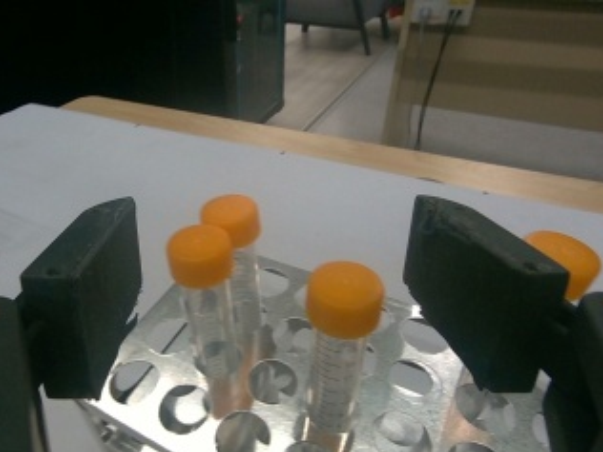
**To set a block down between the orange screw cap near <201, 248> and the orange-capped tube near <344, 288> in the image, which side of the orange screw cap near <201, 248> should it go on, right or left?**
Right

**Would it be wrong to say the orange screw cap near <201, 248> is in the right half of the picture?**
Yes

